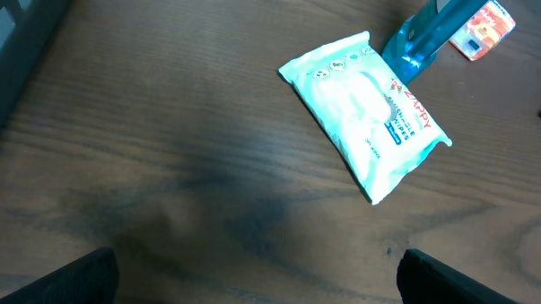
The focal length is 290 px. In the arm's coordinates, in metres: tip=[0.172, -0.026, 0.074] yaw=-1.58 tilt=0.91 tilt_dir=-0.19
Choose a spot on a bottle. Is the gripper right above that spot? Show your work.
Bottle: pixel (430, 27)
Going straight down, the gripper lands at: (220, 278)
Gap right in the image ~ 0.144 m
Gap up in the image ~ 0.182 m
Image right, in the arm's axes = (cos(yaw), sin(yaw)) = (cos(-1.58), sin(-1.58)) = (-0.009, -1.000)
Image up, in the arm's axes = (-sin(yaw), cos(yaw)) = (1.000, -0.009)
Move = gap right * image right + gap up * image up = 0.144 * (-0.009, -1.000) + 0.182 * (1.000, -0.009) = (0.181, -0.146) m
New position = tip + move = (0.172, -0.026) + (0.181, -0.146) = (0.353, -0.172) m
Distance to move = sqrt(0.181**2 + (-0.146)**2) = 0.233 m
Lined up (within 0.02 m)? 0.233 >= 0.02, so no
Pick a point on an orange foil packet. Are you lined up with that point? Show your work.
Orange foil packet: pixel (488, 27)
Going straight down, the gripper lands at: (220, 278)
Gap right in the image ~ 0.257 m
Gap up in the image ~ 0.244 m
Image right, in the arm's axes = (cos(yaw), sin(yaw)) = (cos(-1.58), sin(-1.58)) = (-0.009, -1.000)
Image up, in the arm's axes = (-sin(yaw), cos(yaw)) = (1.000, -0.009)
Move = gap right * image right + gap up * image up = 0.257 * (-0.009, -1.000) + 0.244 * (1.000, -0.009) = (0.242, -0.259) m
New position = tip + move = (0.172, -0.026) + (0.242, -0.259) = (0.414, -0.285) m
Distance to move = sqrt(0.242**2 + (-0.259)**2) = 0.354 m
Lined up (within 0.02 m)? 0.354 >= 0.02, so no
